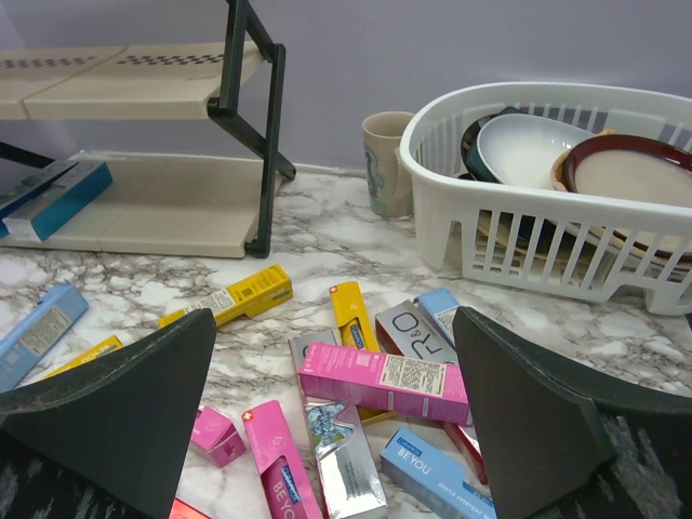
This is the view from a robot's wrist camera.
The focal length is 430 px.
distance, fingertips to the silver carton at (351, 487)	9.6 inches
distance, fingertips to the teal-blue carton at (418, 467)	10.0 inches
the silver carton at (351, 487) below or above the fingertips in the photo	below
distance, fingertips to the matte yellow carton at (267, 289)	15.0 inches
